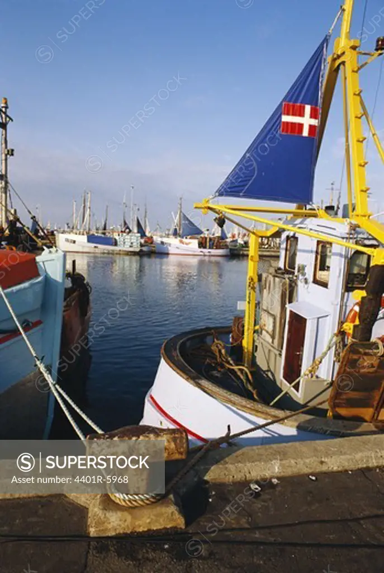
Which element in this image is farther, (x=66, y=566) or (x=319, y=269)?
(x=319, y=269)

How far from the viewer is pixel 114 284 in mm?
42281

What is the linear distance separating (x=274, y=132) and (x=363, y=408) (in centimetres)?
660

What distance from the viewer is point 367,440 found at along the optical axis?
194 inches

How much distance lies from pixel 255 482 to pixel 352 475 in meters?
1.19

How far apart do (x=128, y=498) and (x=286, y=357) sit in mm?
5944

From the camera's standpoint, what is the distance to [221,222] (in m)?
9.70

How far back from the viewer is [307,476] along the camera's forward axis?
170 inches

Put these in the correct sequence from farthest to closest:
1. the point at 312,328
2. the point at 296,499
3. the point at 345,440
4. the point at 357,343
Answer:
the point at 312,328
the point at 357,343
the point at 345,440
the point at 296,499

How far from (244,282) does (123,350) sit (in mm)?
32274

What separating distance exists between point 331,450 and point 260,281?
6437 mm

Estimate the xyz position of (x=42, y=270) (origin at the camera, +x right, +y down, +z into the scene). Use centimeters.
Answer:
(-400, -43, 985)

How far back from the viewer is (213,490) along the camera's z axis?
405 centimetres

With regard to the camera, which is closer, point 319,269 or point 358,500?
point 358,500

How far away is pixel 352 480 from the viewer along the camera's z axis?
169 inches

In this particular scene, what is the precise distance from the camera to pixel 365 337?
6.42 meters

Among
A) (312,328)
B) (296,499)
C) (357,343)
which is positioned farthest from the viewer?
(312,328)

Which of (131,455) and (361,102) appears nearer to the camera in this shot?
(131,455)

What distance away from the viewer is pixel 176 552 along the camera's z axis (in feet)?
10.7

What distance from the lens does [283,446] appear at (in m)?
4.67

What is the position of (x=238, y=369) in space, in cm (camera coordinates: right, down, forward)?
(133, 235, 1043)

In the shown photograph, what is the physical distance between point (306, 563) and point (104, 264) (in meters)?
63.7

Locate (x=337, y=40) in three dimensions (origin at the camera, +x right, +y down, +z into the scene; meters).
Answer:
(3.52, -5.96, 8.95)
